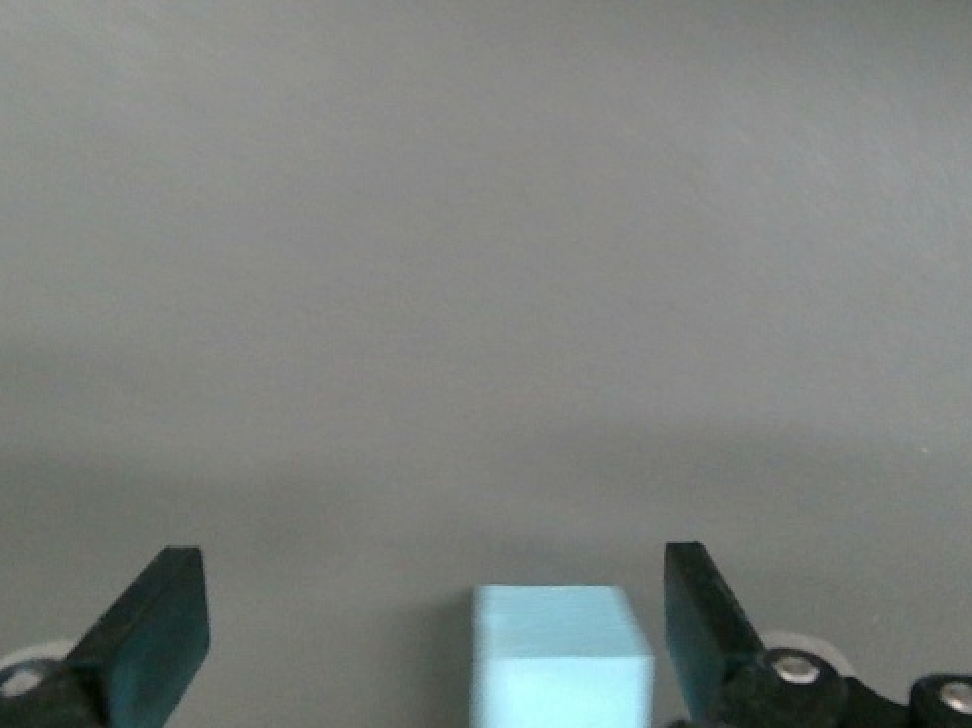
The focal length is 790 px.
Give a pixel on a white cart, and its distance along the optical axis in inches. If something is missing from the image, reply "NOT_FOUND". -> NOT_FOUND
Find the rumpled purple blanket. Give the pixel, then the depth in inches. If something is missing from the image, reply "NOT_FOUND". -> NOT_FOUND
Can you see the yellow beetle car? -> No
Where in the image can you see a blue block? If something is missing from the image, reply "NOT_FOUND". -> column 563, row 680
